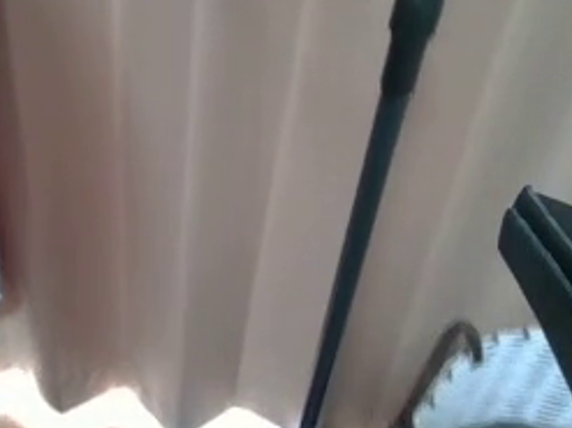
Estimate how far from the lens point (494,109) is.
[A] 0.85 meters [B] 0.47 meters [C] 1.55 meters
A
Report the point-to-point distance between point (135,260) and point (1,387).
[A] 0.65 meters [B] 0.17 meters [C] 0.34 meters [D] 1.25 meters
C
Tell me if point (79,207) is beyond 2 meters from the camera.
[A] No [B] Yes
A
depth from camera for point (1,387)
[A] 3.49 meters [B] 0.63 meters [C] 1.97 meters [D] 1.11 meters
D
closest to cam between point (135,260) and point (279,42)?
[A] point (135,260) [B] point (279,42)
B
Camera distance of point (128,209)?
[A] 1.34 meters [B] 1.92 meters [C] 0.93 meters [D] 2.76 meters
C
